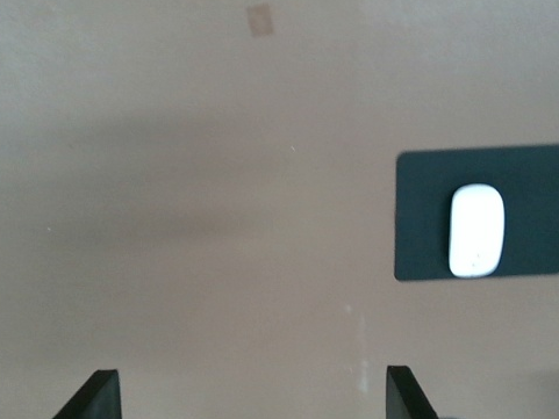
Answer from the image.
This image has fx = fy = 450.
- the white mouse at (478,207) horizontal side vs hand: right
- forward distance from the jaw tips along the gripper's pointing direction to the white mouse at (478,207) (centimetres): 35.0
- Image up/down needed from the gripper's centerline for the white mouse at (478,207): up
